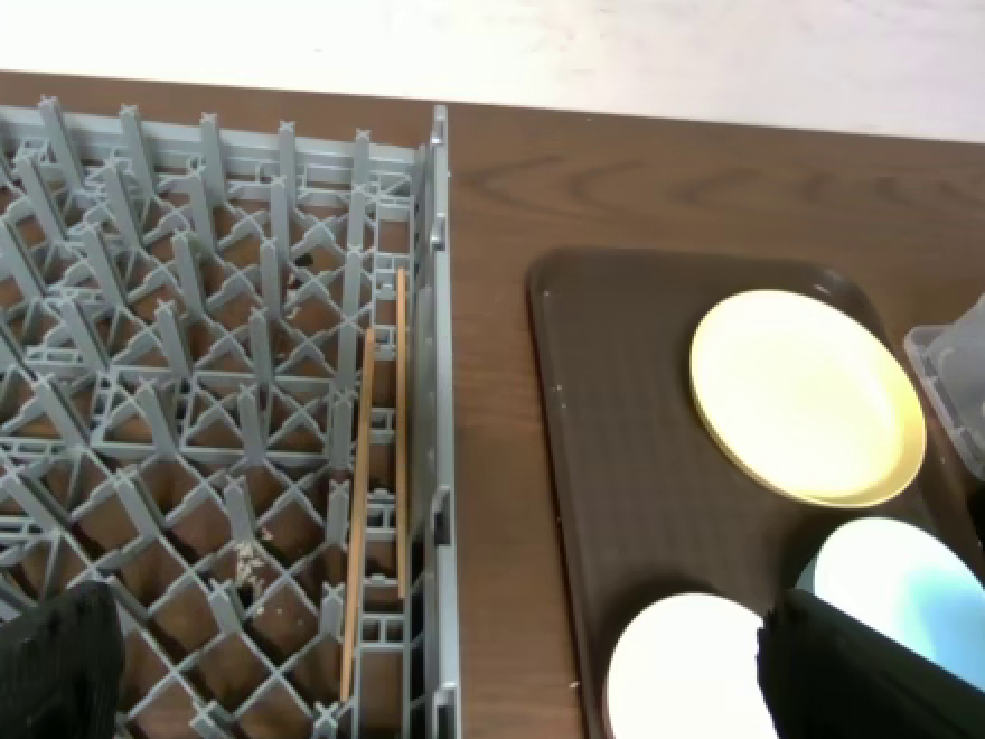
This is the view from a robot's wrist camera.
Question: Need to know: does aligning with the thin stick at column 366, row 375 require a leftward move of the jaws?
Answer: yep

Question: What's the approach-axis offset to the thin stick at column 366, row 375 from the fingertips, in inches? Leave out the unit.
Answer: 14.6

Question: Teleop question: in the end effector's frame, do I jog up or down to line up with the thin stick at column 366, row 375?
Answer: down

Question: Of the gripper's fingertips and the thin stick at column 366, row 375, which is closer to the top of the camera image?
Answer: the thin stick at column 366, row 375

